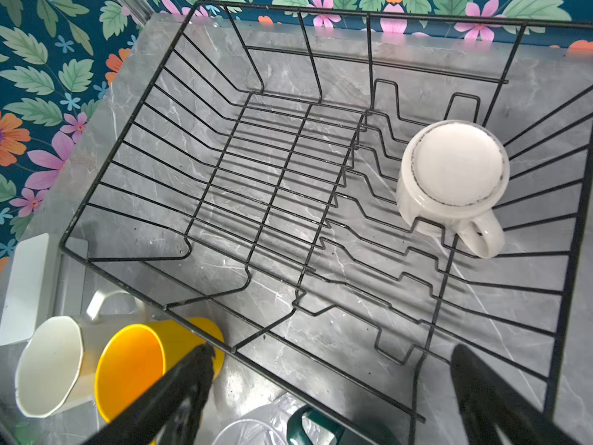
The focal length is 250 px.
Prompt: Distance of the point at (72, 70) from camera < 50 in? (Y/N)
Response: Y

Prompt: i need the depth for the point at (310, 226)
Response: About 333 mm.

